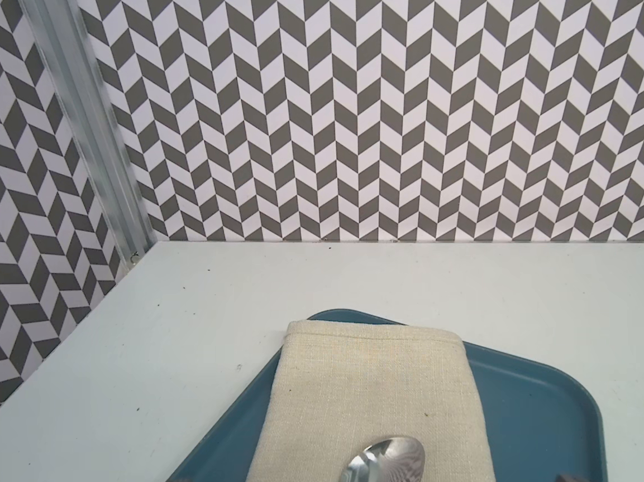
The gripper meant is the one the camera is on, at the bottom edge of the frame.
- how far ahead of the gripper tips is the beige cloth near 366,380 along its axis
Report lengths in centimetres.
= 13.7
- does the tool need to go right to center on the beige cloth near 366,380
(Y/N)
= Y
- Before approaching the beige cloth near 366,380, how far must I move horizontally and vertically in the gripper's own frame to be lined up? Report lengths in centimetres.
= 1.4 right, 9.5 down
